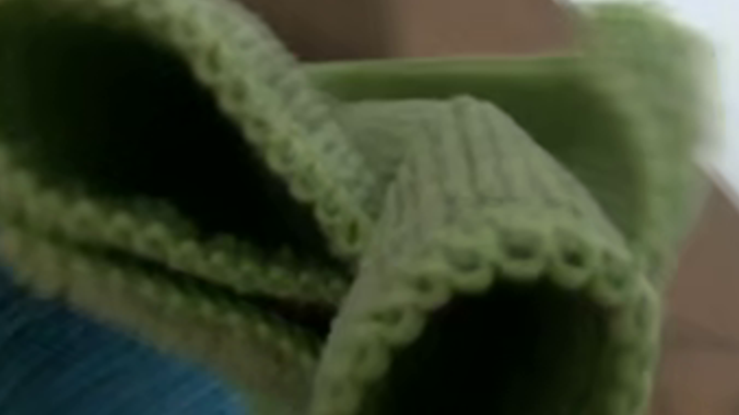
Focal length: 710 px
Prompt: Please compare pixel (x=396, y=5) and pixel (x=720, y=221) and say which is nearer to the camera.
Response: Pixel (x=396, y=5)

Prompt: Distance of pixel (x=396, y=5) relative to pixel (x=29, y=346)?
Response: 0.141 m

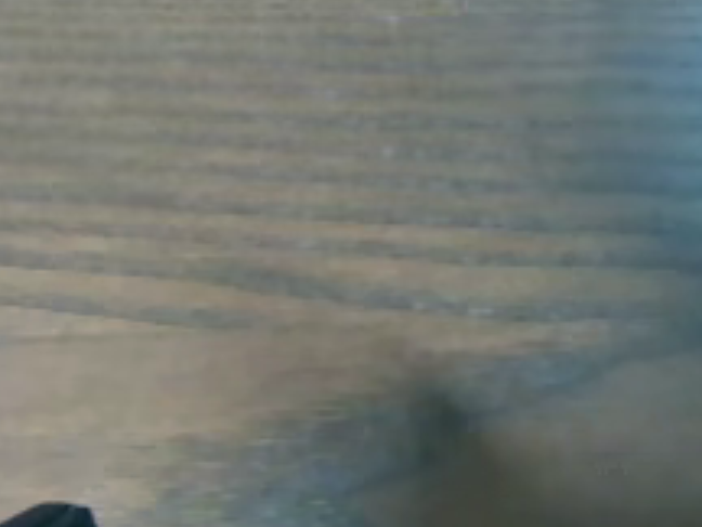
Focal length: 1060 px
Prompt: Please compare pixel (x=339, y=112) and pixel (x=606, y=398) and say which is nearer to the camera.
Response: Pixel (x=606, y=398)

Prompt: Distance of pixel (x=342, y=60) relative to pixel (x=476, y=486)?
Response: 0.089 m

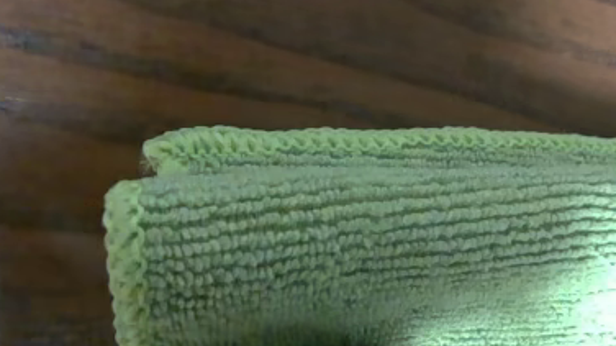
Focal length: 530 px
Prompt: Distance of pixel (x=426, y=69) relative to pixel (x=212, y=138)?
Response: 0.040 m

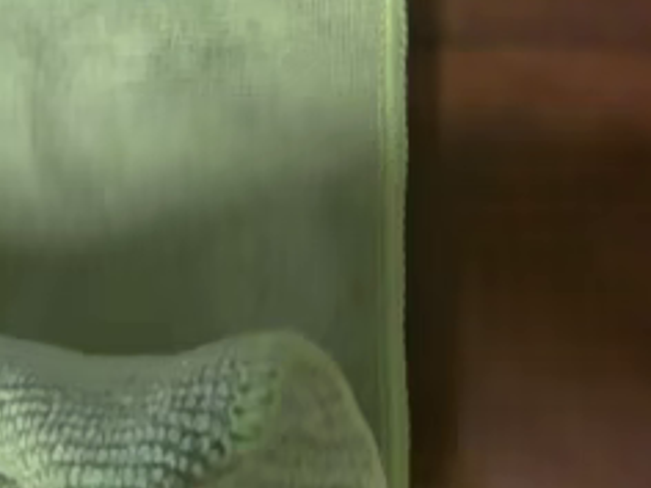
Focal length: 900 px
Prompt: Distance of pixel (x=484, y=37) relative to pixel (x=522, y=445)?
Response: 0.076 m

